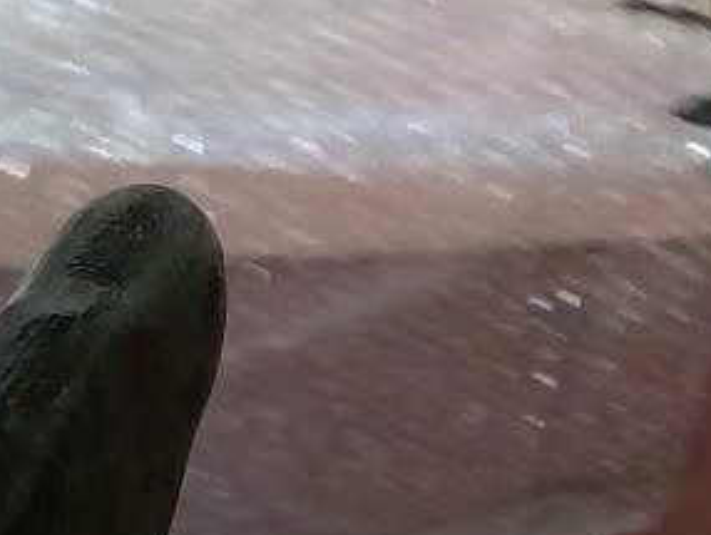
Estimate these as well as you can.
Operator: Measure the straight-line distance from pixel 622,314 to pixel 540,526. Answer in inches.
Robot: Roughly 6.1 in in a straight line.
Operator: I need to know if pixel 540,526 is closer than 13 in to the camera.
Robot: no
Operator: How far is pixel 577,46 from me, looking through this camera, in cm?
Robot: The depth is 37.1 cm.
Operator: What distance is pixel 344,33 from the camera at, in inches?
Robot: 14.1 in, roughly.
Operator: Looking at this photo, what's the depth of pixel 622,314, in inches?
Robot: Somewhere near 16.9 in.
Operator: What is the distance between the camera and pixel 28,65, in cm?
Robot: 33.6 cm from the camera.
